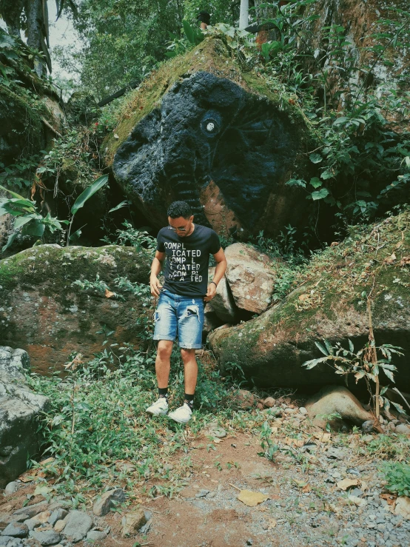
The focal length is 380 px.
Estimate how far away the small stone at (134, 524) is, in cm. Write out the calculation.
Opposite edges: (134, 510), (134, 535)
Actual size ≈ 13.9 cm
Apparent size = 535 - 510 = 25 px
Depth = focal length × actual size / apparent size = 380 × 13.9 / 25 = 211.3 cm
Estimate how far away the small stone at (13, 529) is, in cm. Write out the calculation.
Opposite edges: (2, 531), (27, 534)
Actual size ≈ 14.1 cm
Apparent size = √((27 - 2)² + (534 - 531)²) = 25 px
Depth = focal length × actual size / apparent size = 380 × 14.1 / 25 = 214.3 cm
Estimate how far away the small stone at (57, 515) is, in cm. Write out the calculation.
Opposite edges: (64, 508), (50, 525)
Actual size ≈ 12.2 cm
Apparent size = √((64 - 50)² + (525 - 508)²) = 22 px
Depth = focal length × actual size / apparent size = 380 × 12.2 / 22 = 210.7 cm
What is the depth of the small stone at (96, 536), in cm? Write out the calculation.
Opposite edges: (86, 535), (106, 536)
Actual size ≈ 11.2 cm
Apparent size = √((106 - 86)² + (536 - 535)²) = 20 px
Depth = focal length × actual size / apparent size = 380 × 11.2 / 20 = 212.8 cm
